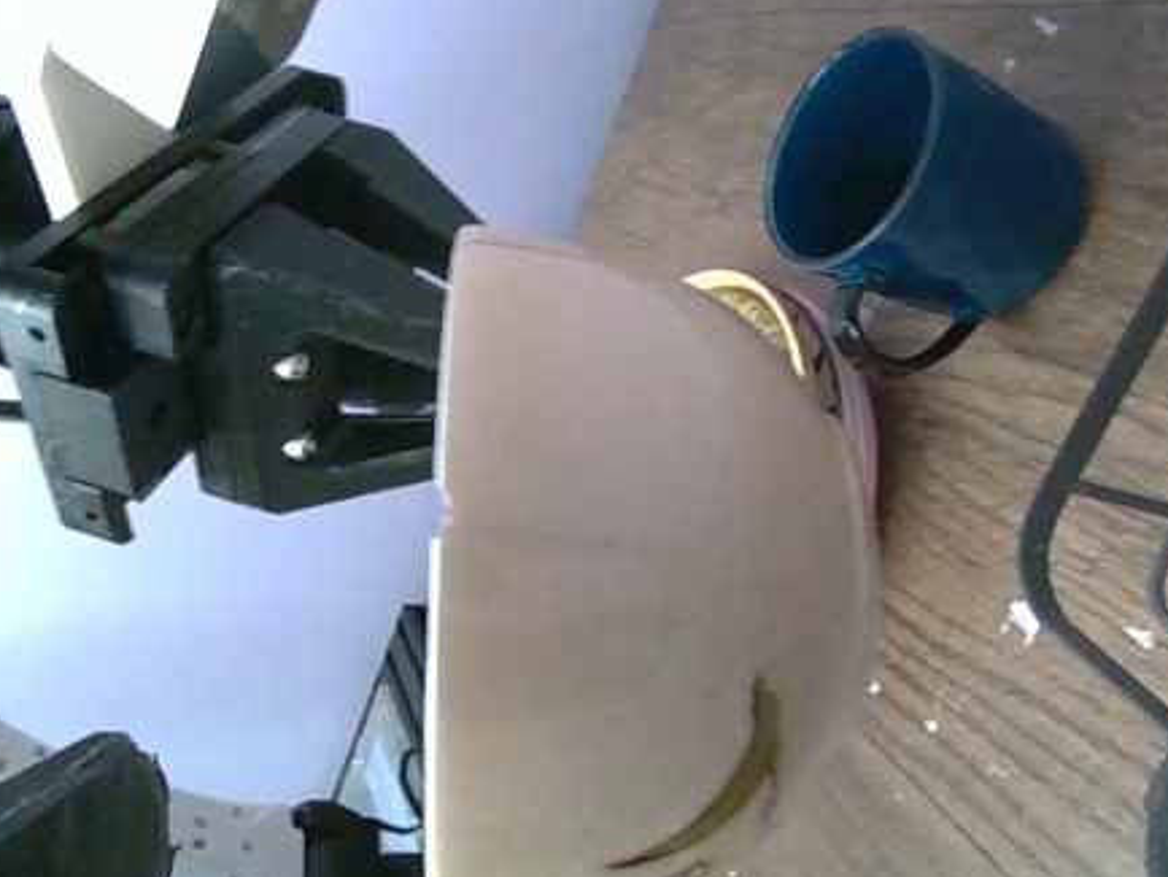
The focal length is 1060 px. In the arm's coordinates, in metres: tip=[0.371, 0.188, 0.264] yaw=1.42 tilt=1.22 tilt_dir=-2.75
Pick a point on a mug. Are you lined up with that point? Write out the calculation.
Mug: at (926, 190)
Where the gripper would land, going straight down: right of the picture
Offset right in the picture: about -0.086 m
Offset up in the picture: about 0.214 m
Picture right, in the arm's axes = (cos(yaw), sin(yaw)) = (cos(1.42), sin(1.42)) = (0.150, 0.989)
Picture up, in the arm's axes = (-sin(yaw), cos(yaw)) = (-0.989, 0.150)
Move = offset right * picture right + offset up * picture up = -0.086 * (0.150, 0.989) + 0.214 * (-0.989, 0.150) = (-0.225, -0.053) m
New position = tip + move = (0.371, 0.188) + (-0.225, -0.053) = (0.146, 0.135) m
Distance to move = sqrt((-0.225)^2 + (-0.053)^2) = 0.231 m
Lined up (within 0.02 m)? 0.231 >= 0.02, so no
